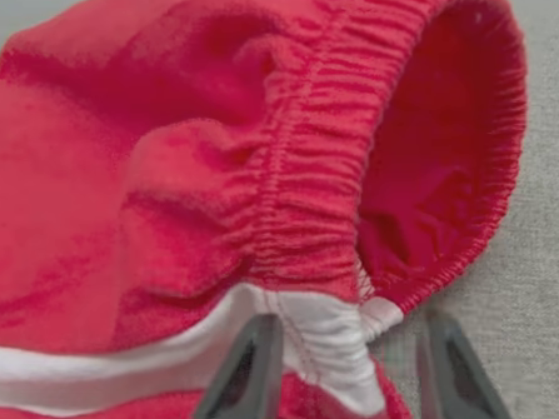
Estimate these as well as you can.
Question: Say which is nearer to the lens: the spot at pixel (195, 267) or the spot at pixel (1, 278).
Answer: The spot at pixel (195, 267).

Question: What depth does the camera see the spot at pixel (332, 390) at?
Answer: 11.3cm.

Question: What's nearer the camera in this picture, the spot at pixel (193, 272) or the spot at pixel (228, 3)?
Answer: The spot at pixel (193, 272).

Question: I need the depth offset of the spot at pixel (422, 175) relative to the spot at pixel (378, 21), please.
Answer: 5.3cm.

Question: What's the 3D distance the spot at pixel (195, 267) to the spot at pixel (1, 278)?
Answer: 7.4cm.

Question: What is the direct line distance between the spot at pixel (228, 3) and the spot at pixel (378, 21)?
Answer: 3.6cm.

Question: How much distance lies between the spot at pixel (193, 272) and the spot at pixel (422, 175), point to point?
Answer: 8.4cm.

